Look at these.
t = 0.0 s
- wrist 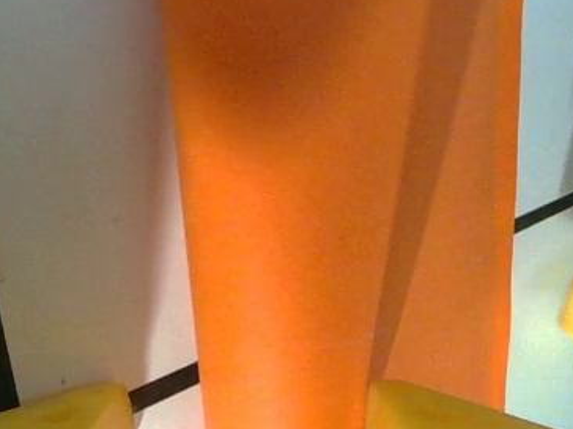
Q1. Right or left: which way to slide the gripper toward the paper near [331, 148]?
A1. right

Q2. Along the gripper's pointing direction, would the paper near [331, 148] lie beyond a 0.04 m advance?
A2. no

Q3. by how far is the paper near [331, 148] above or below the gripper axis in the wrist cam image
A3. up: 0.035 m

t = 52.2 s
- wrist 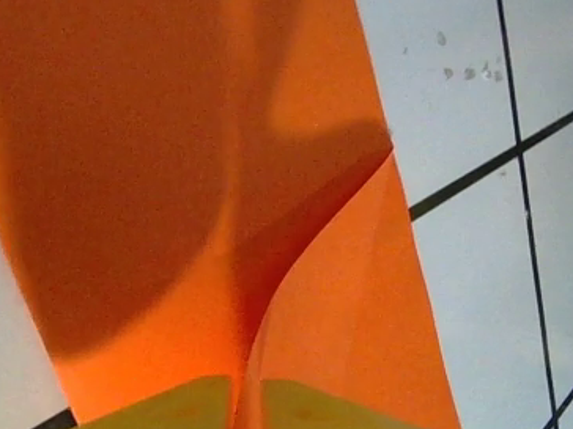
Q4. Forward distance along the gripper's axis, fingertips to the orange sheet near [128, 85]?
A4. 0.031 m

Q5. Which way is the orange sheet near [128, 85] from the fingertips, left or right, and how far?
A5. left: 0.019 m

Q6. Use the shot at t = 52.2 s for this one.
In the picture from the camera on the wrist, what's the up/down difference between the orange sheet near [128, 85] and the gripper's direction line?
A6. up: 0.041 m

